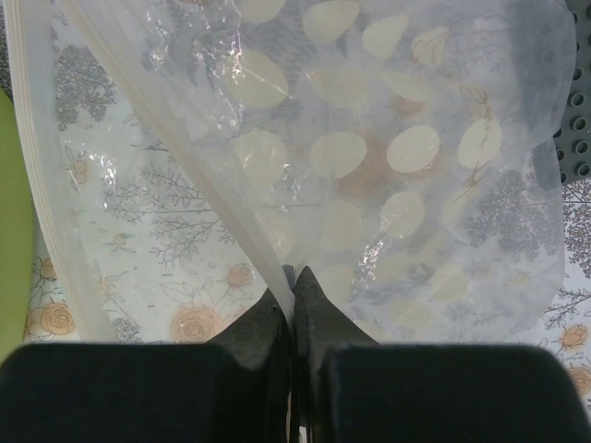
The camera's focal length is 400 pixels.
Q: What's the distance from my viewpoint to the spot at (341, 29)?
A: 26 cm
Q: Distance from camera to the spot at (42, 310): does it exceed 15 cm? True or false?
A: True
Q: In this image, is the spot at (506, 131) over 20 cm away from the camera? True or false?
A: True
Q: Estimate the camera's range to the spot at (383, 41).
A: 26 cm
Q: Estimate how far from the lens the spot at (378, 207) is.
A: 29 cm
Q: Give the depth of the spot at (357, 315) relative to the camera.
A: 30 cm
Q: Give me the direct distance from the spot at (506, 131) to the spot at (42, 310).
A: 36 cm
